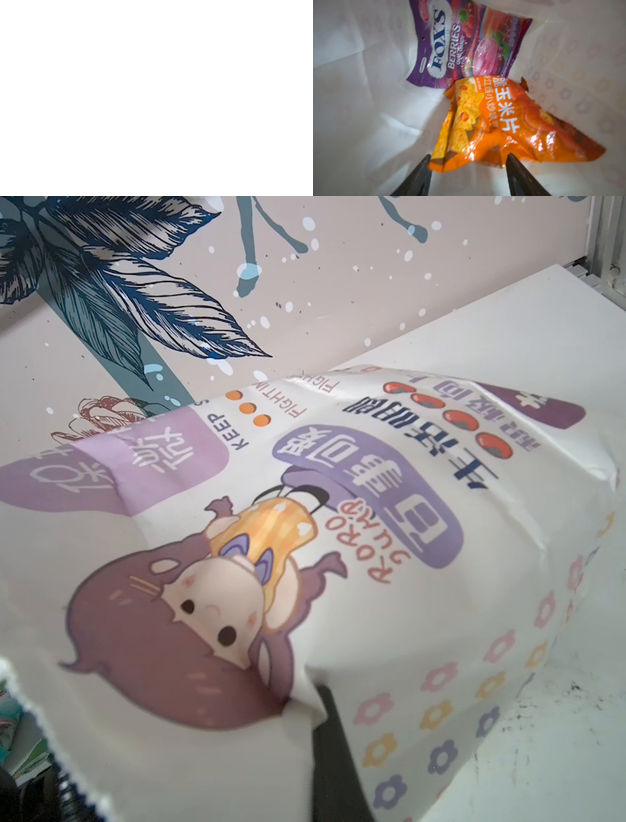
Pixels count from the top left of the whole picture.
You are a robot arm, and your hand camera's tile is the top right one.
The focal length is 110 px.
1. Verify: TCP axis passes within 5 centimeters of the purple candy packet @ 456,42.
No.
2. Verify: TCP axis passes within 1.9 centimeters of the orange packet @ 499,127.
No.
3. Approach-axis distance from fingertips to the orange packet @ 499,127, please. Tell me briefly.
Approx. 2.7 centimeters.
